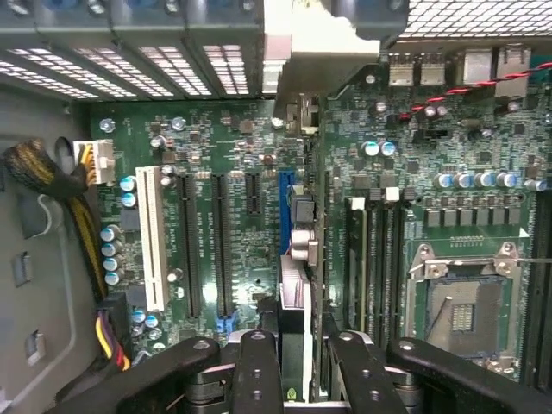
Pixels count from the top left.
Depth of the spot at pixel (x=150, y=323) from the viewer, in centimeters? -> The distance between the lens and the spot at pixel (x=150, y=323) is 20.9 cm.
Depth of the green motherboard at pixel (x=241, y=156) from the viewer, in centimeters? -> The distance between the lens and the green motherboard at pixel (x=241, y=156) is 20.6 cm.
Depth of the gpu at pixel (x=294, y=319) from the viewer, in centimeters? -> The distance between the lens and the gpu at pixel (x=294, y=319) is 12.3 cm.
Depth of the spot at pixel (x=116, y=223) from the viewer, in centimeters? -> The distance between the lens and the spot at pixel (x=116, y=223) is 20.8 cm.
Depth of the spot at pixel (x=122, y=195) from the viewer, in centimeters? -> The distance between the lens and the spot at pixel (x=122, y=195) is 20.0 cm.
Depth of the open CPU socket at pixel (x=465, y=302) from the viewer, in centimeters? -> The distance between the lens and the open CPU socket at pixel (x=465, y=302) is 22.3 cm.
